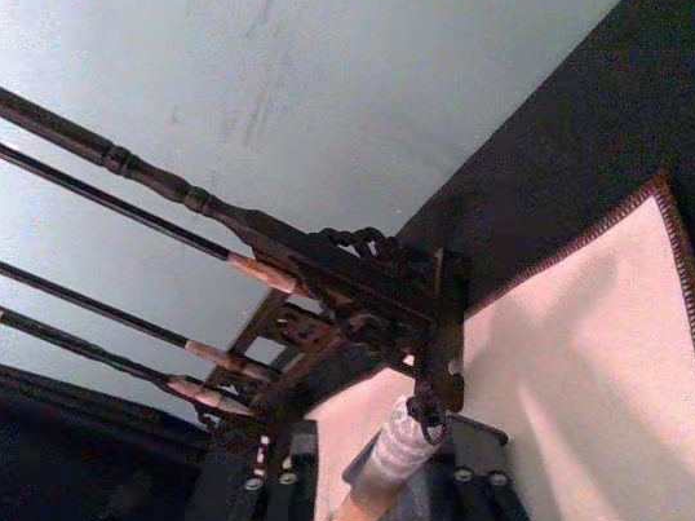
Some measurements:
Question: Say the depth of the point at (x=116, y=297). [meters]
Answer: ~0.700 m

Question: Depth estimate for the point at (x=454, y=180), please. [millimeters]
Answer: ~405 mm

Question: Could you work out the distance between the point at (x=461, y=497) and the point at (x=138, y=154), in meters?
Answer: ~0.434 m

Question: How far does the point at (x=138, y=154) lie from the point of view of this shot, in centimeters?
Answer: ~46.9 cm

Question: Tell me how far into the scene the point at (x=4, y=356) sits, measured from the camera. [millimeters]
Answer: ~964 mm

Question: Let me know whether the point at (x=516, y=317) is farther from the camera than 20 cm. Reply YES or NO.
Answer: YES

